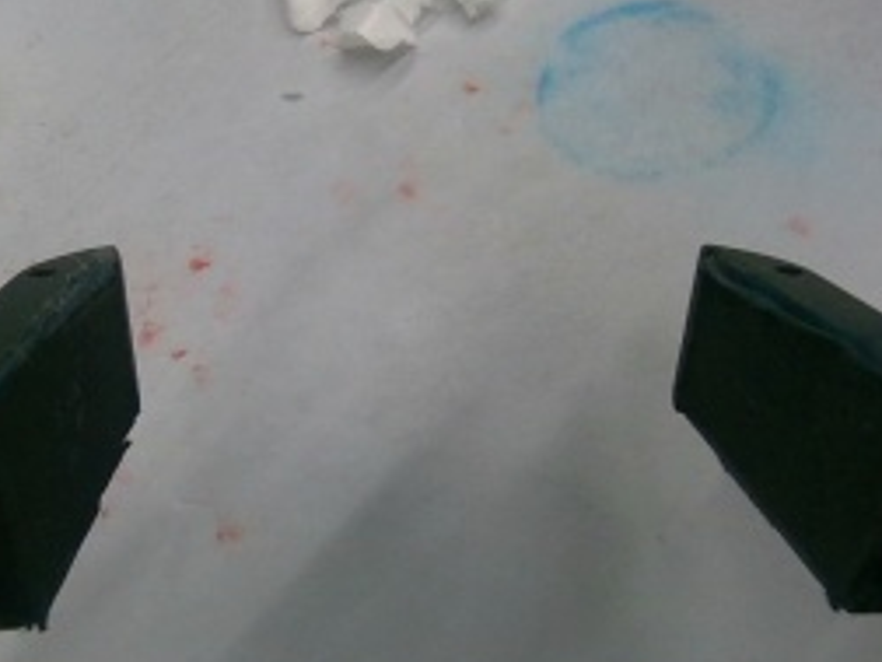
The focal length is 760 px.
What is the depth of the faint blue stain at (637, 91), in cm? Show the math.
Actual size ≈ 4.4 cm
Endpoints: (541, 111), (771, 65)
Size in the image = √((771 - 541)² + (111 - 65)²) = 235 px
Distance from the camera = focal length · actual size / size in the image = 760 · 4.4 / 235 = 14.2 cm
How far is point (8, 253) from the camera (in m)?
0.173
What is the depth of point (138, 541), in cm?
13.0
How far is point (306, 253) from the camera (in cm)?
15.1
